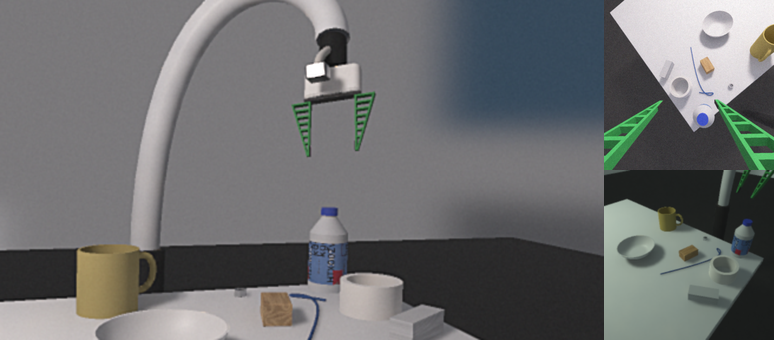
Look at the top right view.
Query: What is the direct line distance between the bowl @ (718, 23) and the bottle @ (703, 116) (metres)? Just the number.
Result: 0.460
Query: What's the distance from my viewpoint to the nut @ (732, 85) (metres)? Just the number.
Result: 0.322
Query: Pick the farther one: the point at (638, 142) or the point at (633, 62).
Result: point at (633, 62)
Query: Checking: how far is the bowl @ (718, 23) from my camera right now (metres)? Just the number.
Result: 0.398
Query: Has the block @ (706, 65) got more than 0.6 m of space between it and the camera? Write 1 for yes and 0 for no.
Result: 0
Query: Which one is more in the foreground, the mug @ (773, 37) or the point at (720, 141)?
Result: mug @ (773, 37)
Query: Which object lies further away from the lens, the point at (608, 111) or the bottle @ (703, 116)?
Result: point at (608, 111)
